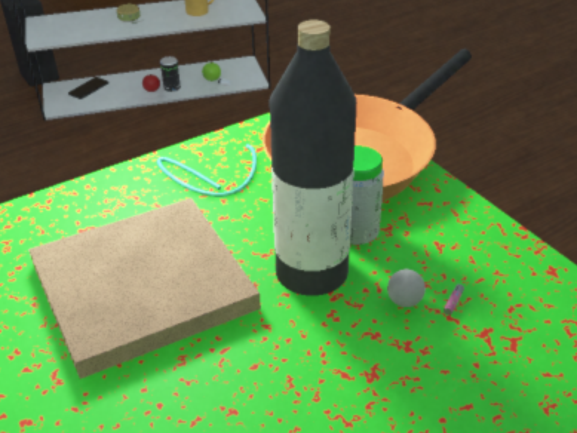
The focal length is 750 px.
point (x=282, y=279) distance to camera: 87.3 cm
depth reading for the ball located at (x=405, y=288): 82.2 cm
point (x=186, y=251)–the ball located at (x=405, y=288) distance: 26.3 cm
extra camera distance point (x=393, y=168) compared to point (x=160, y=328): 25.9 cm
viewer distance to the bottle located at (x=312, y=166): 75.1 cm
nearer item, point (x=186, y=251) vs point (x=416, y=144): point (x=186, y=251)
distance between point (x=386, y=192) and the bottle located at (x=312, y=166): 24.9 cm
point (x=386, y=192) distance from lens: 97.6 cm
